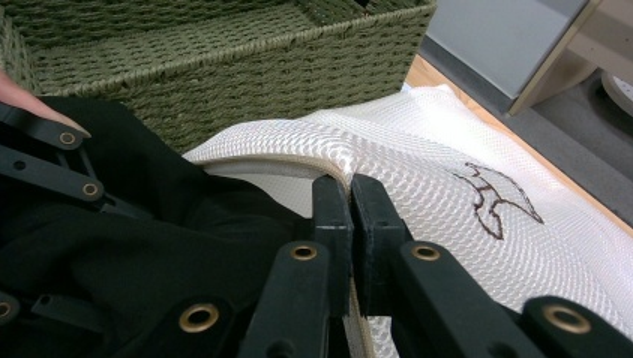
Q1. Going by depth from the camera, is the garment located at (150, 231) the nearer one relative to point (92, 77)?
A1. yes

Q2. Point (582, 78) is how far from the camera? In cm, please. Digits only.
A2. 151

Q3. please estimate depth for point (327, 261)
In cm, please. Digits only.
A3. 7

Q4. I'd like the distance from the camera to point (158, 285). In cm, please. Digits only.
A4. 10

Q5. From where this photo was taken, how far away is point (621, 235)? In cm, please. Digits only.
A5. 31

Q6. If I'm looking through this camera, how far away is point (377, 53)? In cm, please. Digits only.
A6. 33

